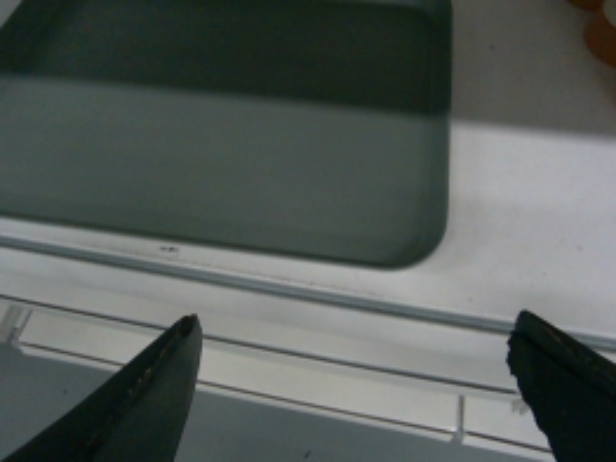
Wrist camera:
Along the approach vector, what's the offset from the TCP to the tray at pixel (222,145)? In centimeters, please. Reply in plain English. The gripper's remaining advance to be level with the tray at pixel (222,145) is 17.6 centimetres.
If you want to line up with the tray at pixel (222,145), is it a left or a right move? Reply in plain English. The tray at pixel (222,145) is positioned to the gripper's left.
